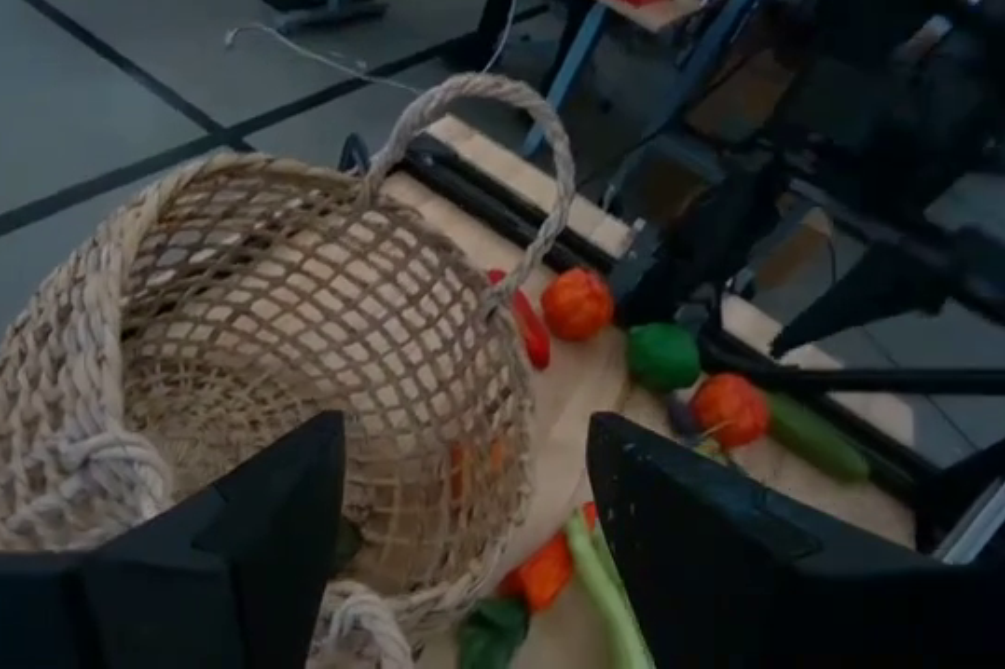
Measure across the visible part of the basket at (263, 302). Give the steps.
True span ≈ 25.4 cm
Edges: (71, 255), (530, 407)
Span in the image = sqrt((530 - 71)^2 + (407 - 255)^2) = 484 px
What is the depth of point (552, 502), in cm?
53.4
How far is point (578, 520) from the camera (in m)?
0.489
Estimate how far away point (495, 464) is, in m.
0.363
